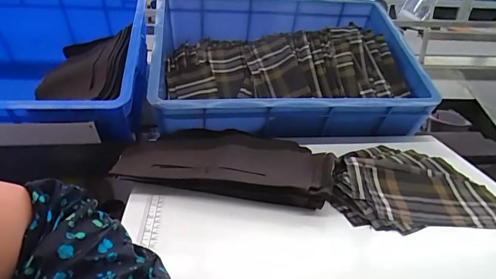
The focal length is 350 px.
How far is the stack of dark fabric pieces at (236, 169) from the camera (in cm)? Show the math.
Endpoints: (125, 149), (333, 182)
Actual span ≈ 32.2 cm
Apparent span = √((333 - 125)² + (182 - 149)²) = 211 px
Distance = focal length · actual span / apparent span = 350 · 32.2 / 211 = 53.4 cm
